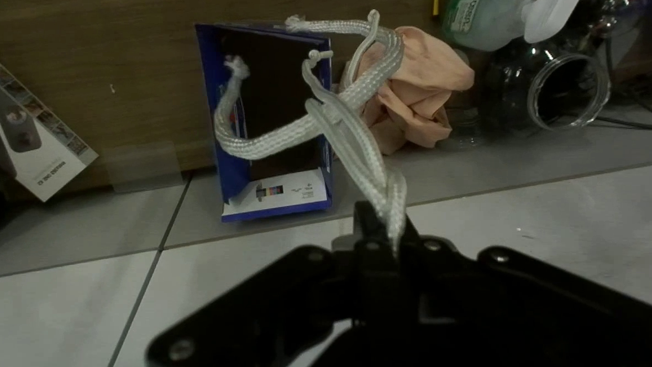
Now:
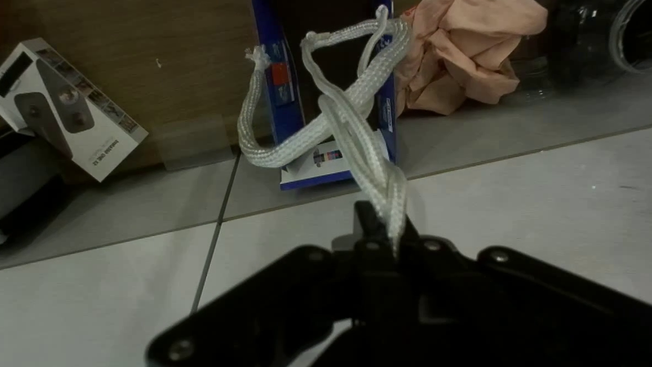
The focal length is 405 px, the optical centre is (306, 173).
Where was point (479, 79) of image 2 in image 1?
[415, 126]
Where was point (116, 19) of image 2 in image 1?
[72, 44]
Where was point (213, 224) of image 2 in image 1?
[153, 252]
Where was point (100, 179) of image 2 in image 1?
[44, 199]
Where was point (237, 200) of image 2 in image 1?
[180, 228]
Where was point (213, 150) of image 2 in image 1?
[163, 175]
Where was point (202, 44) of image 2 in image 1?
[157, 73]
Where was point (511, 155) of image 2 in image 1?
[437, 198]
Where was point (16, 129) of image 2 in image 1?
out of view
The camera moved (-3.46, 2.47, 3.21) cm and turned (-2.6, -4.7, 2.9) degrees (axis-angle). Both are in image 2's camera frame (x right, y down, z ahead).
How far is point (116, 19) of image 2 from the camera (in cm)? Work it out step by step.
Match in image 1: (72, 44)
Lens distortion: small
Without the rotation = (72, 44) rotated by (2.6, 4.7, -2.9) degrees = (105, 40)
Disparity in y = 40 - 19 = 21 px
Pixels from centre = 40 - 173 = -133 px
Depth = (focal length * move down - pixels from centre * move ahead) / disparity = (405 * 2.47 - (-133) * 3.21) / 21 = (1000.35 - (-426.93)) / 21 = 1427.28 / 21 = 68.0 cm
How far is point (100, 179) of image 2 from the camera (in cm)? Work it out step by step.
Match in image 1: (44, 199)
Lens distortion: small
Without the rotation = (44, 199) rotated by (2.6, 4.7, -2.9) degrees = (90, 192)
Disparity in y = 192 - 179 = 13 px
Pixels from centre = 192 - 173 = 19 px
Depth = (focal length * move down - pixels from centre * move ahead) / disparity = (405 * 2.47 - 19 * 3.21) / 13 = (1000.35 - 60.99) / 13 = 939.36 / 13 = 72.3 cm
